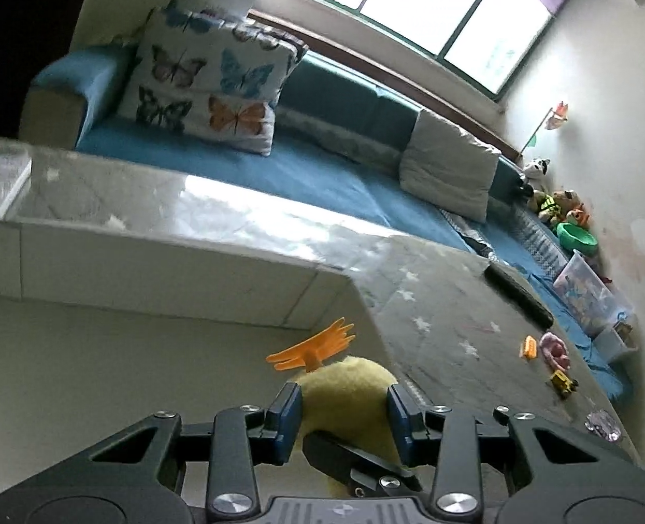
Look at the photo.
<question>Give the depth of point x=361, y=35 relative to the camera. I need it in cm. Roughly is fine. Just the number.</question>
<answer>218</answer>
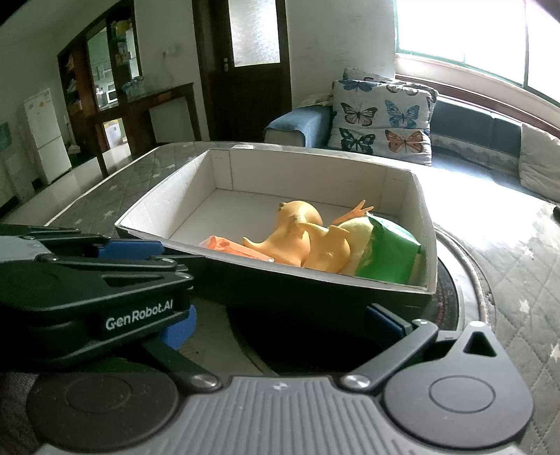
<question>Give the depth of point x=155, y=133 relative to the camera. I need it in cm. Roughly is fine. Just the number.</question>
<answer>253</answer>
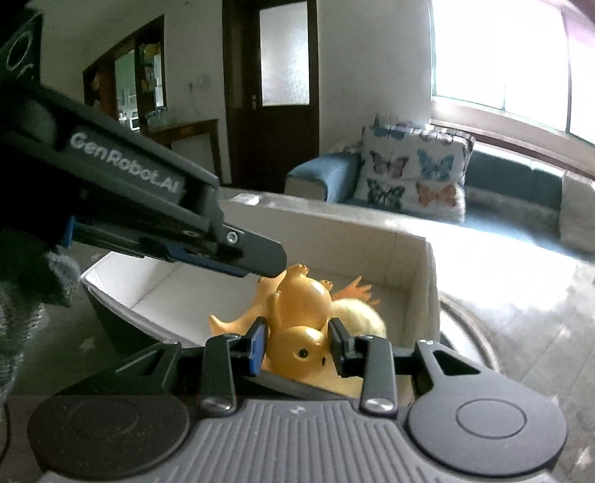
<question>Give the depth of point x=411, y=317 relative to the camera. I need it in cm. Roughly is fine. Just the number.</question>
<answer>23</answer>
